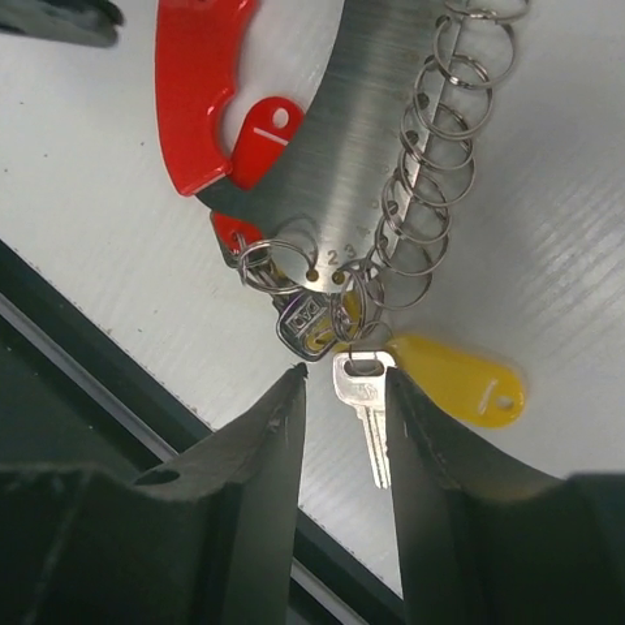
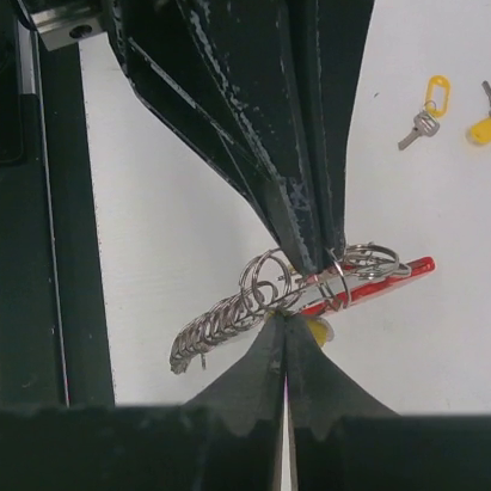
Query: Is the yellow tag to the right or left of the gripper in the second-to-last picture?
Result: right
